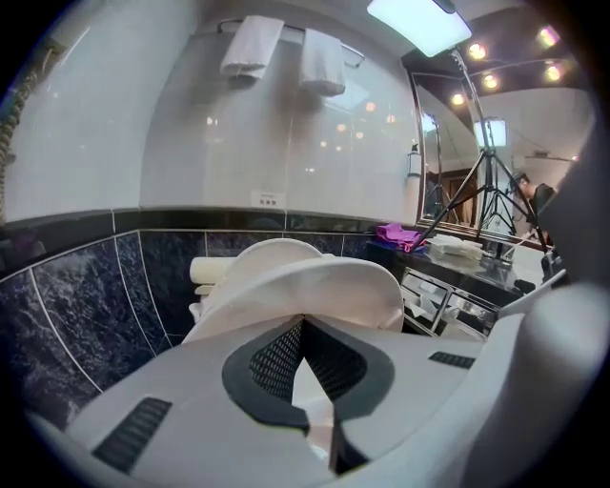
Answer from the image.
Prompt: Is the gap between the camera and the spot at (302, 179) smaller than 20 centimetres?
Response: No

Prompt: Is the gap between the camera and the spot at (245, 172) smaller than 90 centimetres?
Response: Yes

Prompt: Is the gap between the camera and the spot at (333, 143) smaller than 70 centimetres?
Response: Yes

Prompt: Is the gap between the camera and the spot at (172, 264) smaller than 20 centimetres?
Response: No

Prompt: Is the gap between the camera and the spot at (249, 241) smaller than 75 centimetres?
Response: Yes

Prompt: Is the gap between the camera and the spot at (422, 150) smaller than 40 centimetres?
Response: No

